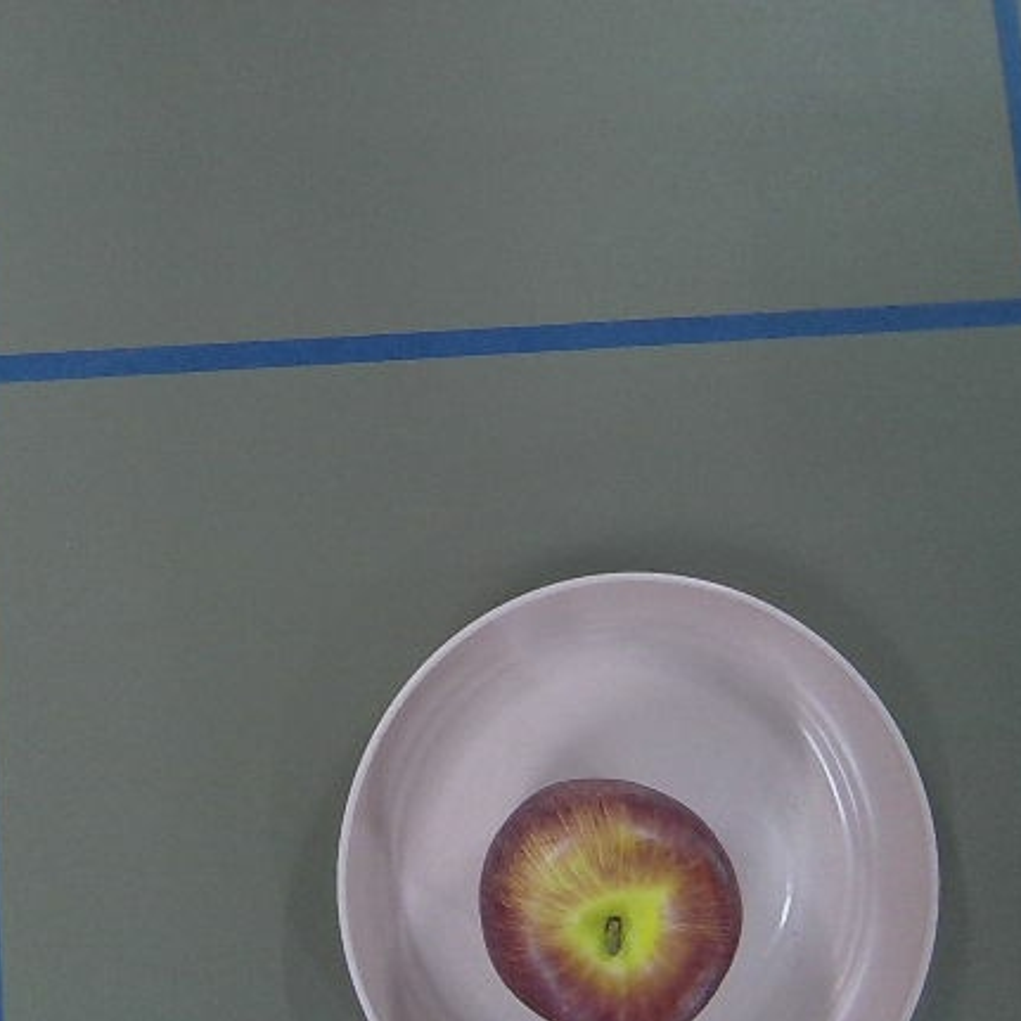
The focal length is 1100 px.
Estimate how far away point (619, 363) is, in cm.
40.9
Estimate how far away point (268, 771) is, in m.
0.387
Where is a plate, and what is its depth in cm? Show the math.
Position in the image: (676, 685)
Opposite edges: (339, 855), (934, 855)
Apparent size = 934 - 339 = 595 px
True size ≈ 20.3 cm
Distance = focal length · true size / apparent size = 1100 · 20.3 / 595 = 37.5 cm
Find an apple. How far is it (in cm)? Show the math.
Position in the image: (607, 887)
Opposite edges: (487, 849), (725, 967)
Apparent size = √((725 - 487)² + (967 - 849)²) = 266 px
True size ≈ 7.6 cm
Distance = focal length · true size / apparent size = 1100 · 7.6 / 266 = 31.4 cm
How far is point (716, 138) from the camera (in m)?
0.420
